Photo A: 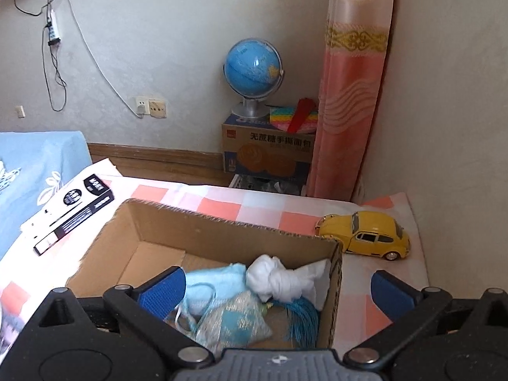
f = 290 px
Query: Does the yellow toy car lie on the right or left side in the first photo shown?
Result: right
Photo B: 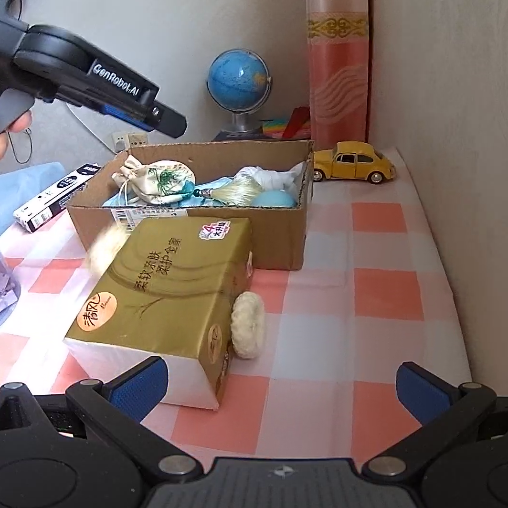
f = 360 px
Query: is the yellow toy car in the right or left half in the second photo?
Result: right
